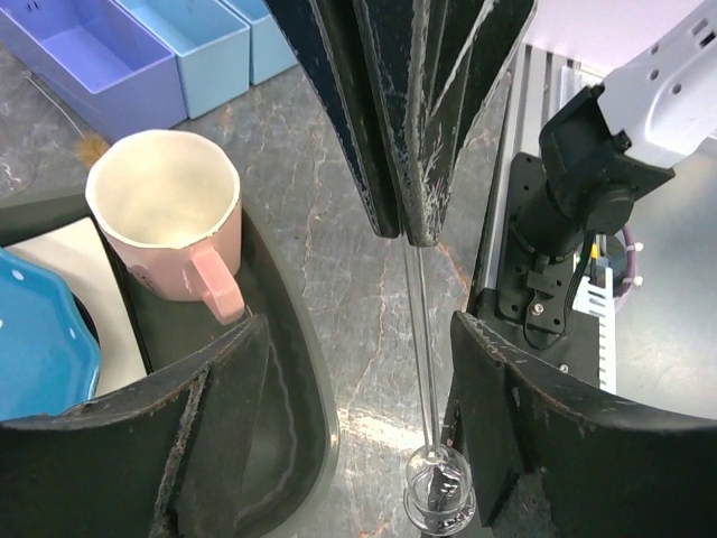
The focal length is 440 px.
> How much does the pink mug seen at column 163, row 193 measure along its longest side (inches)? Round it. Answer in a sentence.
Judging from the image, the pink mug seen at column 163, row 193 is about 4in long.
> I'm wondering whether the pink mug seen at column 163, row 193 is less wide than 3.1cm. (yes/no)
no
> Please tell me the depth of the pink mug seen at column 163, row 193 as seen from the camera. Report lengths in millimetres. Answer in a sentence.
Relative to the camera, the pink mug seen at column 163, row 193 sits at a depth of 301mm.
